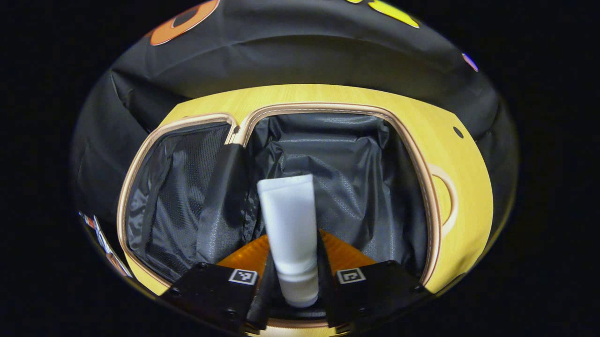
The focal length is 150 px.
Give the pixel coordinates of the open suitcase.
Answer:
(424, 177)

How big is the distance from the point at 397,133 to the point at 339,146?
9.0 centimetres

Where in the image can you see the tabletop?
[468, 197]

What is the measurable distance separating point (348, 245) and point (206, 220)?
0.127 metres

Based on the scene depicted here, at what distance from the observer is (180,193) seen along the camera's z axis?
0.487ft

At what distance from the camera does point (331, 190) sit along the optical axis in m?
0.181

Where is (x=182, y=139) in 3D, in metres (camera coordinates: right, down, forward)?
(-0.202, -0.061, 0.193)

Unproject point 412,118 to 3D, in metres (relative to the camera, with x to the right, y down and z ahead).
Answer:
(0.284, -0.148, 0.270)

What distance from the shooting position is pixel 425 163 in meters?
0.124

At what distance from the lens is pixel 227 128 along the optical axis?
19.3 centimetres

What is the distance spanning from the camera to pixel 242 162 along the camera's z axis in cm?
15.5

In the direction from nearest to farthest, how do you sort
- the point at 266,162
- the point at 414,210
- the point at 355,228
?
the point at 414,210 → the point at 355,228 → the point at 266,162

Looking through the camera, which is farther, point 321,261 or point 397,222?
point 397,222

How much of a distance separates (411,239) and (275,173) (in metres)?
0.199

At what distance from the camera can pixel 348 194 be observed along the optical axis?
17.8cm

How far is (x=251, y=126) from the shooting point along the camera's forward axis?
178mm

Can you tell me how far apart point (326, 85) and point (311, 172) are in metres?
0.292

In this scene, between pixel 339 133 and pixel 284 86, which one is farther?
pixel 284 86

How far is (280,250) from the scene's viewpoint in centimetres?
9.4
